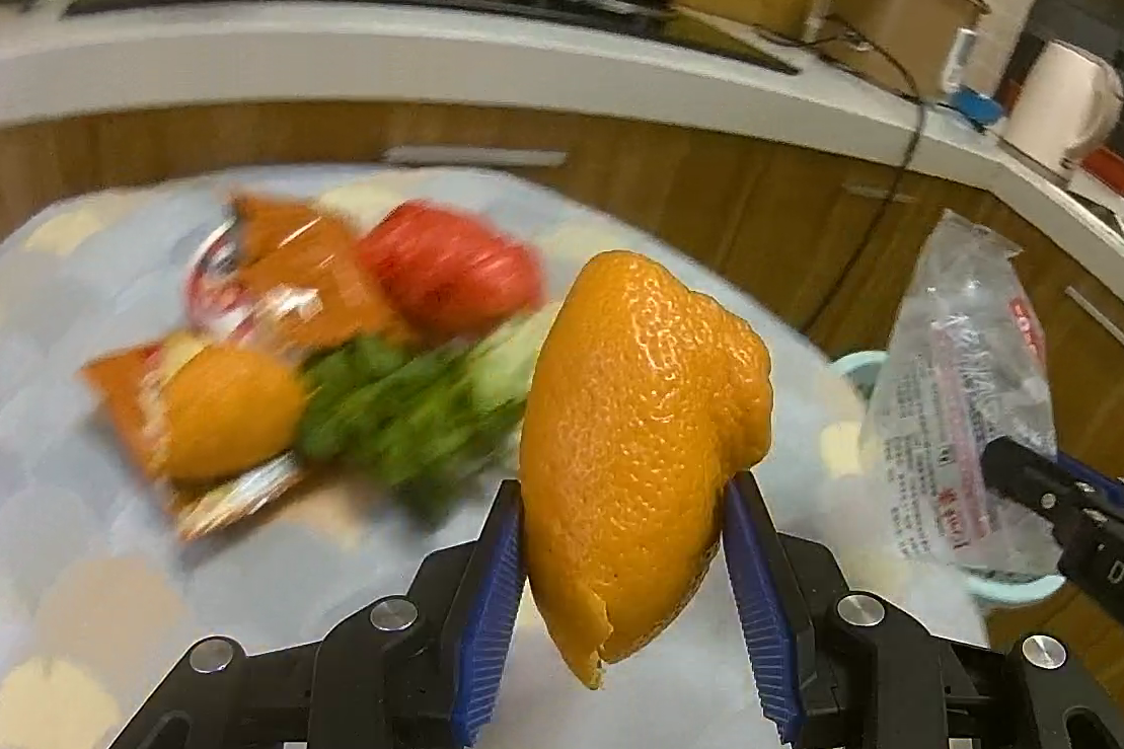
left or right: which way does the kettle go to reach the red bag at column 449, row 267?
Left

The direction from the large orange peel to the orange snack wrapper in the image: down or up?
Up

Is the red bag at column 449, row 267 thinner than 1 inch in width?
No

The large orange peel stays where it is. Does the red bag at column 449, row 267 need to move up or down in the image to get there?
Down

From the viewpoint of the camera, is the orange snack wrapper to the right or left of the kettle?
Left

